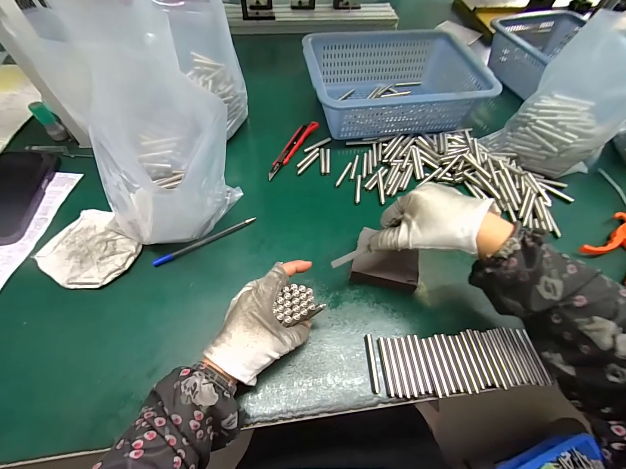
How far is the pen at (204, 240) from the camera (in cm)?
39.6
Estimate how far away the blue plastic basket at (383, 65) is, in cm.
55.0
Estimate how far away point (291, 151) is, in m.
0.491
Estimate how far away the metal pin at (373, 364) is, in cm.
31.8
